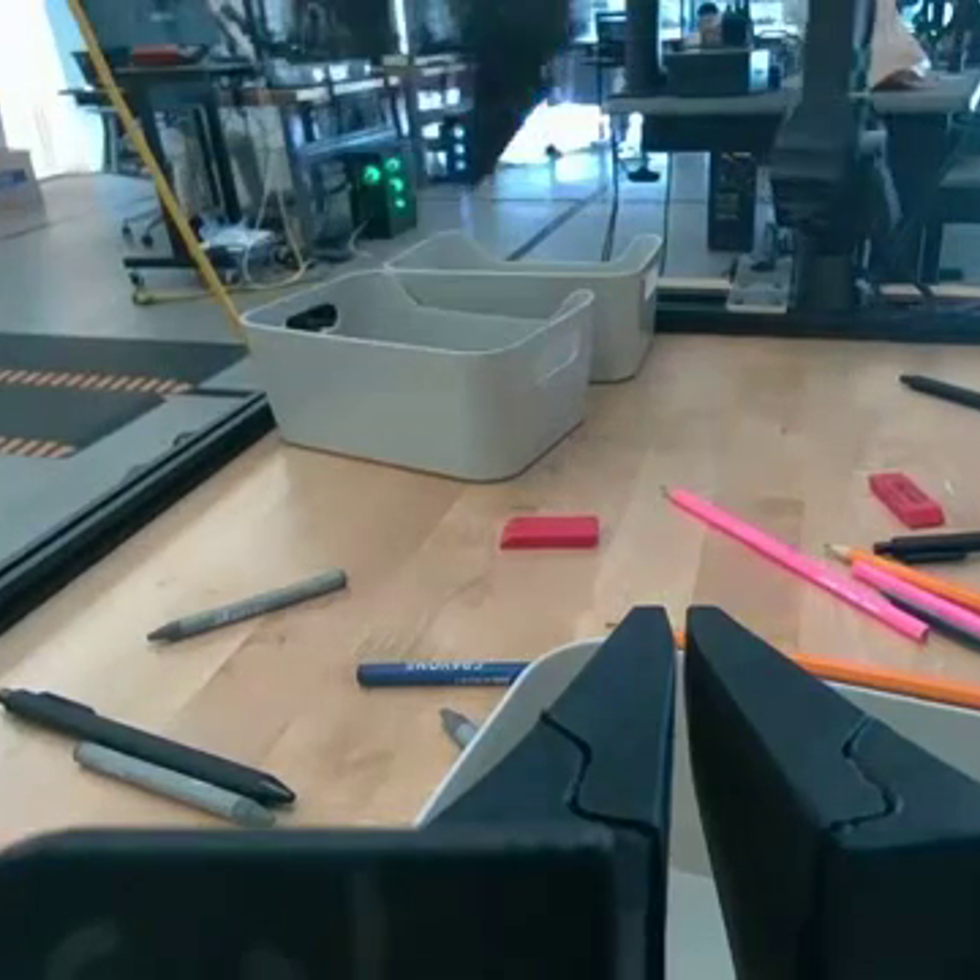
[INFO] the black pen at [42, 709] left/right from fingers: Left: 22.3 cm.
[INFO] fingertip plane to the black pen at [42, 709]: 18.9 cm.
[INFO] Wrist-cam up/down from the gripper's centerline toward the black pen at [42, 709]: Down.
